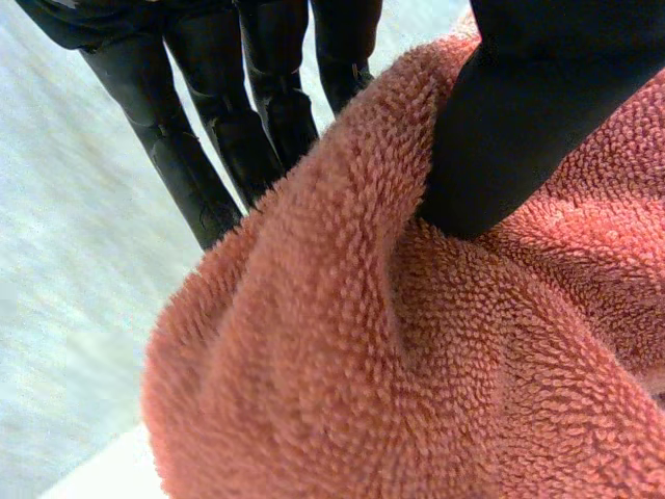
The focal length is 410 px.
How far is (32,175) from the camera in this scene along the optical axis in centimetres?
50.2

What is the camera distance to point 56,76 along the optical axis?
521 mm

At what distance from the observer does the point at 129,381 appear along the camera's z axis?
551 millimetres

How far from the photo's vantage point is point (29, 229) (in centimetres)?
49.8

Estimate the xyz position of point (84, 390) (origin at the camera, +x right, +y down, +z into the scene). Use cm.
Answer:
(-32.1, 17.7, 52.1)

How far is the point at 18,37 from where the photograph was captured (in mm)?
501

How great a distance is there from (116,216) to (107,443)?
30.1 cm

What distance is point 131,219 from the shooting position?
562 mm

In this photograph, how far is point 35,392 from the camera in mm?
493

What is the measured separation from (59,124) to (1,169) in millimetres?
88

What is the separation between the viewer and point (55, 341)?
0.507 meters

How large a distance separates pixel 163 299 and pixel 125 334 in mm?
66

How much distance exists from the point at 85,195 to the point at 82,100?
0.418 feet

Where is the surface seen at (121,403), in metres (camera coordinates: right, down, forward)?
(-0.286, 0.203, 0.544)

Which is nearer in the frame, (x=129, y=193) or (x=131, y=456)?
(x=131, y=456)

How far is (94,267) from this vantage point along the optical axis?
53.5 cm

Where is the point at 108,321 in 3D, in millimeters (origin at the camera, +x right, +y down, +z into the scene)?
(-300, 92, 541)

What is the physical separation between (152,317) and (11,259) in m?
0.178

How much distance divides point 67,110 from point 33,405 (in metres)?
0.373
